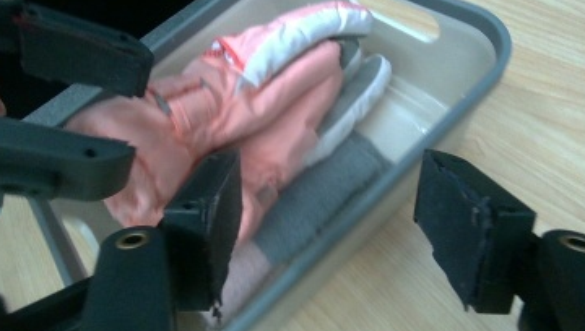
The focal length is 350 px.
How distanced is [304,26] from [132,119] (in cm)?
10.8

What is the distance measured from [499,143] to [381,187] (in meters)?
0.14

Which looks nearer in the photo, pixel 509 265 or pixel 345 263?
pixel 509 265

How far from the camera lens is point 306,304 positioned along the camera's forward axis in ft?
0.76

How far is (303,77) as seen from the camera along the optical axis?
0.20 meters

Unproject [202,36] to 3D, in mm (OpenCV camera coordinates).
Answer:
(-70, -100, 271)

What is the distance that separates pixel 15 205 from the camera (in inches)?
13.01

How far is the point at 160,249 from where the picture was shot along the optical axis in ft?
0.22

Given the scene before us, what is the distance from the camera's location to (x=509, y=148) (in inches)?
9.80

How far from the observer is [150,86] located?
168 millimetres

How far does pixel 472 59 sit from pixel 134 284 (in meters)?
0.23

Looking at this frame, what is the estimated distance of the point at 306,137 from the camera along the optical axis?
21.5cm

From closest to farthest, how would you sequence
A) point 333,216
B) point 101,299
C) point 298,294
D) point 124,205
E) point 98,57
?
point 101,299 → point 98,57 → point 124,205 → point 298,294 → point 333,216

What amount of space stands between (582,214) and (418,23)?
0.18m

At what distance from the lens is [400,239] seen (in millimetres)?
237

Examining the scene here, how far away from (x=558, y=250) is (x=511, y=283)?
14 mm

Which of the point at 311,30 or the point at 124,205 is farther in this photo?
the point at 311,30

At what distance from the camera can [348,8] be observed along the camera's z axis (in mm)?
215

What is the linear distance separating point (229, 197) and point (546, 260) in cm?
6.8

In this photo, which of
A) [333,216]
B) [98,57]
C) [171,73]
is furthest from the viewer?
[171,73]

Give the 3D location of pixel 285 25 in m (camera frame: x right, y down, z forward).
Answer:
(-0.004, -0.080, 0.199)

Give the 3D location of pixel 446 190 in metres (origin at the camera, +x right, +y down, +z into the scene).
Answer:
(0.038, 0.006, 0.086)

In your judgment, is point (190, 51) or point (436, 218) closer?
point (436, 218)
